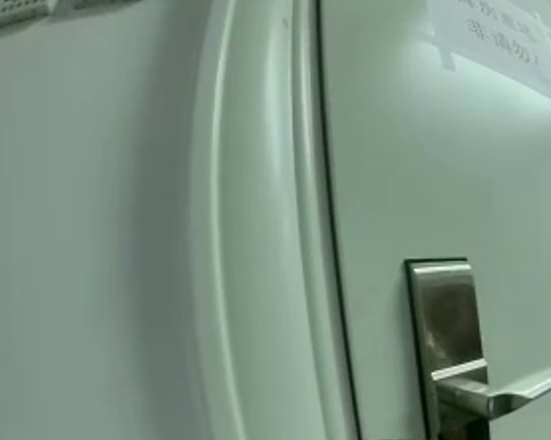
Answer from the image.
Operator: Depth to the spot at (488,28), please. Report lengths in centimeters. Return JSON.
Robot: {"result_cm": 36.0}
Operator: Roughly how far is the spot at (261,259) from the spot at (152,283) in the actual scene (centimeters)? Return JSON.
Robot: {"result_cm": 7.9}
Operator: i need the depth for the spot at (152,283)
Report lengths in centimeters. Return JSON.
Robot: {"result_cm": 21.8}
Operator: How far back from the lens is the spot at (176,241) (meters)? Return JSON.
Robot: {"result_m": 0.224}
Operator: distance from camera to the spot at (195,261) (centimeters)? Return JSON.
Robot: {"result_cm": 20.9}
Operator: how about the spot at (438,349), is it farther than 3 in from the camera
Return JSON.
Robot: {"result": true}
